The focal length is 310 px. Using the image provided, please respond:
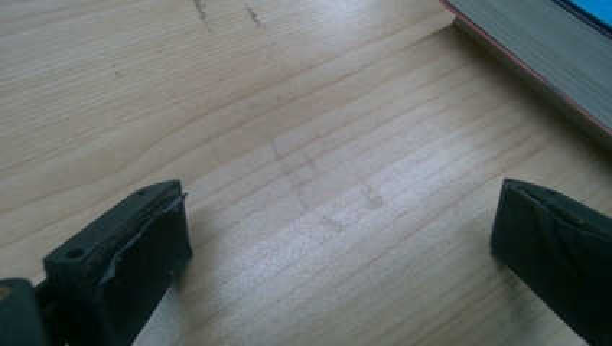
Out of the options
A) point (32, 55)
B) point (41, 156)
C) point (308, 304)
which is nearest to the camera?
point (308, 304)

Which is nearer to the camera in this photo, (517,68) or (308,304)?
(308,304)

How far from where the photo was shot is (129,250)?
62 mm

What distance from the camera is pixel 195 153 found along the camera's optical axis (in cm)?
11.2

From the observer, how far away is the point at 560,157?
110 mm

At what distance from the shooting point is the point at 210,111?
0.392ft

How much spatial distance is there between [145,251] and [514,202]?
0.09 m

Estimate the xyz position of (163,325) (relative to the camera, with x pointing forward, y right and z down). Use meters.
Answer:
(0.088, -0.040, 0.043)

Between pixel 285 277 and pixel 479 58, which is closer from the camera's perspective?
pixel 285 277

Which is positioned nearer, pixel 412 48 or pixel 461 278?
pixel 461 278

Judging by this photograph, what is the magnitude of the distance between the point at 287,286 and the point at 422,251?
4.2 centimetres

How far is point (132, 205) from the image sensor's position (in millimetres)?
70

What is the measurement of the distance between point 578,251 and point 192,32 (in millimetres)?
151

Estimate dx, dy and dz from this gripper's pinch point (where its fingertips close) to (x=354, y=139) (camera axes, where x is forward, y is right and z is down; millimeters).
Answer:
(1, 7, -19)

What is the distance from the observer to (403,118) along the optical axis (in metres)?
0.12

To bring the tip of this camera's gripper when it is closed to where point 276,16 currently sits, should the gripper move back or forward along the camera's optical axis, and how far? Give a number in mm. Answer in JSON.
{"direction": "forward", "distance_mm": 30}

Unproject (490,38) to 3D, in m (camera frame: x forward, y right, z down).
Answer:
(0.111, 0.067, -0.048)

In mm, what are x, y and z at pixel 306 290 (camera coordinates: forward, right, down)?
(91, 1, 35)

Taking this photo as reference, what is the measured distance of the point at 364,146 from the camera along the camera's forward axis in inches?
4.42

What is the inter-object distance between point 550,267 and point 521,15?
8.0 centimetres

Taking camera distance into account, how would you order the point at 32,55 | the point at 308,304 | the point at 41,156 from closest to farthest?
the point at 308,304
the point at 41,156
the point at 32,55

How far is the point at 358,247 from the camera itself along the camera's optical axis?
0.10 metres

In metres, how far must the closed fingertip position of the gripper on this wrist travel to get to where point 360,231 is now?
0.02

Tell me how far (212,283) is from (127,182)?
0.05m

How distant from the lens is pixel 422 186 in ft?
0.34

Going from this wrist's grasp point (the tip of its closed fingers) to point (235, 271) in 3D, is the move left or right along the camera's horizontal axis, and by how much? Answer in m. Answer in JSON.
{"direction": "left", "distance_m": 0.031}

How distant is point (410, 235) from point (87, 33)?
0.16m
